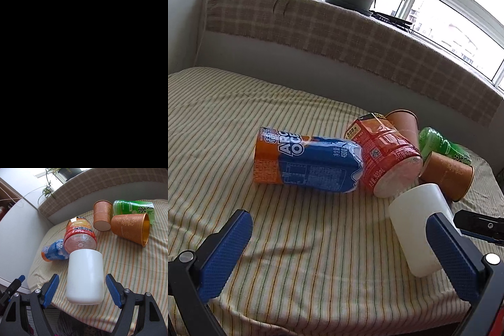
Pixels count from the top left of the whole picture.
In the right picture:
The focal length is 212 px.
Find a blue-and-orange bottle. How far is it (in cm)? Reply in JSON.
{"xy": [309, 163], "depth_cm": 21.7}
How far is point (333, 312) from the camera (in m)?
0.153
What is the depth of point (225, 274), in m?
0.072
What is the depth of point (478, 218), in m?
0.150
